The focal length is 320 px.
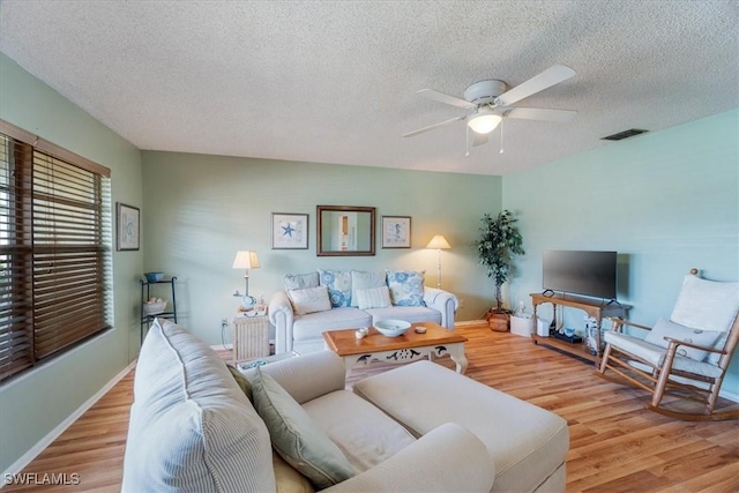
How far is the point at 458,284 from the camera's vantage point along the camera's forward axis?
16.2 ft

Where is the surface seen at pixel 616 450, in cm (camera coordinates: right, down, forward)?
(152, 126, 197)

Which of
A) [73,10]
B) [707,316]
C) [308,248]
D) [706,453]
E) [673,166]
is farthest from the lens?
[308,248]

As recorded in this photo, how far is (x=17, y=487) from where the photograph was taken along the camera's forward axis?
1686mm

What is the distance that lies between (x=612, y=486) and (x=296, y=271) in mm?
3494

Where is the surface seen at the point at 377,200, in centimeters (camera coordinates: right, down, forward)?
(11, -66, 454)

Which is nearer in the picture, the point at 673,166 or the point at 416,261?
the point at 673,166

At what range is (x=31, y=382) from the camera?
75.7 inches

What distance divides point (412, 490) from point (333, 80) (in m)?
2.19

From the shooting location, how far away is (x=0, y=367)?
5.82 ft

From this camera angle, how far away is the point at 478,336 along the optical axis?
4324 mm

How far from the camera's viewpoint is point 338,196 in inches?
172

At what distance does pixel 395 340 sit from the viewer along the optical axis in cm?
264

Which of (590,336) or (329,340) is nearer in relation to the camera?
(329,340)

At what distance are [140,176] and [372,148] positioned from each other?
104 inches

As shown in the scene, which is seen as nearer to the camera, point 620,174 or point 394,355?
point 394,355

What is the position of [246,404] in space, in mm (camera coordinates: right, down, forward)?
(-348, 448, 904)

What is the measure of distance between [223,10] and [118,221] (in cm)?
242

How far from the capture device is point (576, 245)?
400 cm

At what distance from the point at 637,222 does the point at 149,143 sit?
524cm

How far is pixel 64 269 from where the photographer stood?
7.64 feet

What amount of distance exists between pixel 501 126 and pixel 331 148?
178 cm

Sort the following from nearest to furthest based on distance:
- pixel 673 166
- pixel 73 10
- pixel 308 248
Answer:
1. pixel 73 10
2. pixel 673 166
3. pixel 308 248
